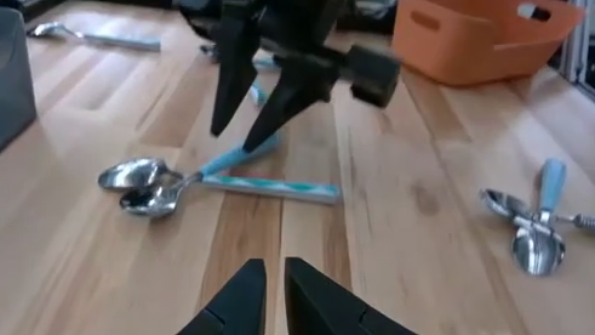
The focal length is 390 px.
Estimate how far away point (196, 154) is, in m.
0.325
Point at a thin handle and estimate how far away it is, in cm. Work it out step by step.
Position in the image: (321, 193)
Opposite edges: (202, 182), (340, 195)
Span in the image = √((340 − 202)² + (195 − 182)²) = 139 px
Physical span ≈ 10.0 cm
Depth = focal length × physical span ÷ span in the image = 390 × 10.0 ÷ 139 = 28.1 cm
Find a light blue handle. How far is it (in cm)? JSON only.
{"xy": [553, 170], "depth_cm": 32.6}
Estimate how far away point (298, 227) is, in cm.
26.7
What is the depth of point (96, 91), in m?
0.396
